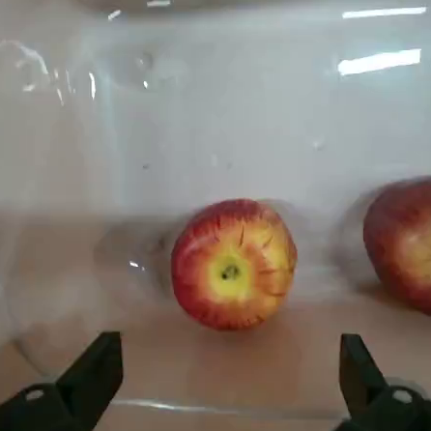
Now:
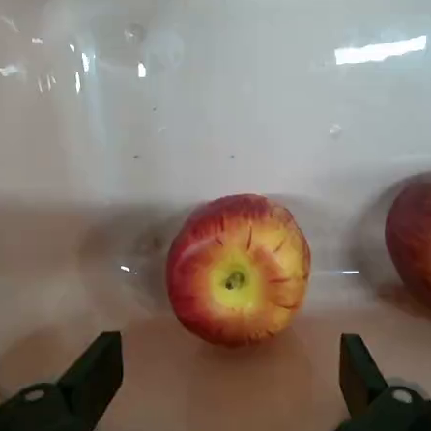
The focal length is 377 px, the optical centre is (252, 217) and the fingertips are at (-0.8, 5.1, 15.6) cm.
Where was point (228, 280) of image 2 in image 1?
[224, 272]
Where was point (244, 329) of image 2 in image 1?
[238, 314]
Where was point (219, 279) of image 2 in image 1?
[216, 271]
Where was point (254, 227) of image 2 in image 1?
[246, 226]
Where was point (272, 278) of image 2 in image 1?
[261, 270]
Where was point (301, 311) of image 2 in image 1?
[288, 299]
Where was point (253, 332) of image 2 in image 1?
[245, 317]
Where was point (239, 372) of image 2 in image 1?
[233, 352]
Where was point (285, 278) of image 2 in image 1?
[273, 270]
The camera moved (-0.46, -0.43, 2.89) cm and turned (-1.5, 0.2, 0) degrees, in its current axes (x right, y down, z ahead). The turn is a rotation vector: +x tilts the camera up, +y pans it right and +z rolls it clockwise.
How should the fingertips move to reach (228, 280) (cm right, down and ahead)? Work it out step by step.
In image 1: (224, 272)
Lens distortion: small
With the camera's turn undone = (224, 272) rotated by (1.5, -0.2, 0) degrees = (223, 262)
Disparity in y = 262 − 280 = -18 px
Pixels from centre = 262 − 217 = 45 px
Depth = (focal length × move down − pixels from centre × move ahead) / disparity = (377 × (-0.43) − 45 × 2.89) / (-18) = (-162.11 − 130.05) / (-18) = -292.16 / (-18) = 16.2 cm
Right of the camera = (x − centre x) × depth / focal length = (228 − 252) × 16.2 / 377 = -1.0 cm
Down from the camera = (y − centre y) × depth / focal length = (280 − 217) × 16.2 / 377 = 2.7 cm
From the fingertips = (right, down, depth) − fingertips = (-1.0, 2.7, 16.2) − (-0.8, 5.1, 15.6) = (-0.2, -2.4, 0.6) cm
Would closing now pinch that exact spot? no
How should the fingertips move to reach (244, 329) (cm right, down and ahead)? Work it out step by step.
In image 1: (238, 314)
Lens distortion: small
With the camera's turn undone = (238, 314) rotated by (1.5, -0.2, 0) degrees = (237, 304)
Disparity in y = 304 − 329 = -25 px
Pixels from centre = 304 − 217 = 87 px
Depth = (focal length × move down − pixels from centre × move ahead) / disparity = (377 × (-0.43) − 87 × 2.89) / (-25) = (-162.11 − 251.43) / (-25) = -413.54 / (-25) = 16.5 cm
Right of the camera = (x − centre x) × depth / focal length = (244 − 252) × 16.5 / 377 = -0.4 cm
Down from the camera = (y − centre y) × depth / focal length = (329 − 217) × 16.5 / 377 = 4.9 cm
From the fingertips = (right, down, depth) − fingertips = (-0.4, 4.9, 16.5) − (-0.8, 5.1, 15.6) = (0.4, -0.2, 0.9) cm
Would closing now pinch that exact spot? maybe
